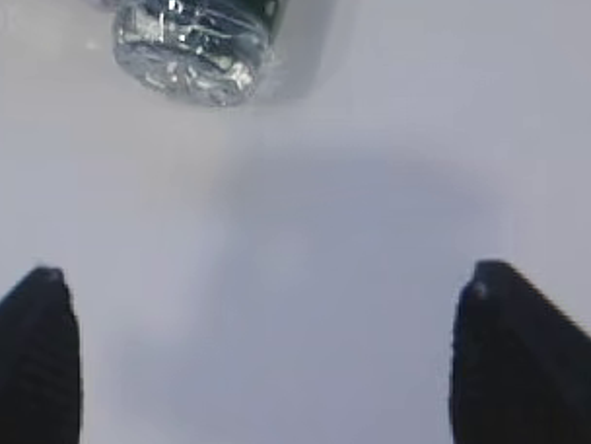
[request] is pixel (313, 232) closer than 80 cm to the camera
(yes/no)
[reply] Yes
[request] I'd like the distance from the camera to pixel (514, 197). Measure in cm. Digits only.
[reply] 35.5
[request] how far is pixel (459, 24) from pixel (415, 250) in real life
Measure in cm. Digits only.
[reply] 9.5
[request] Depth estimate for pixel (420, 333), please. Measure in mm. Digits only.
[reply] 348
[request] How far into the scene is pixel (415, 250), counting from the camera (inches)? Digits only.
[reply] 14.1
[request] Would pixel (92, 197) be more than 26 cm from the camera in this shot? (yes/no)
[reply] Yes
